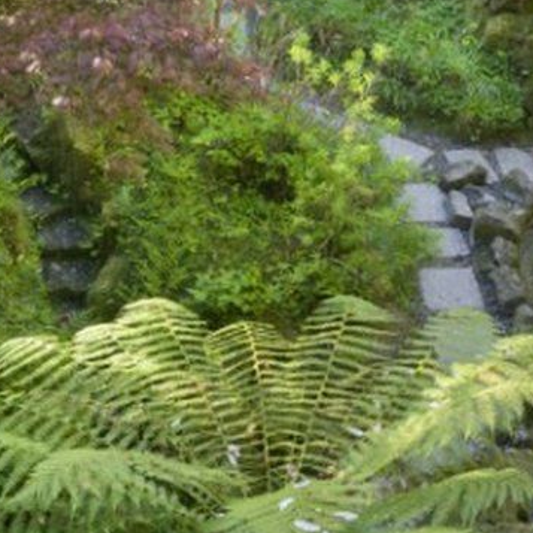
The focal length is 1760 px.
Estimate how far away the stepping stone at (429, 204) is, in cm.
891.4
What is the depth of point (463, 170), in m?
9.148
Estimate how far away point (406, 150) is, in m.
9.367
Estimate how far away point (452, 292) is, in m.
8.180
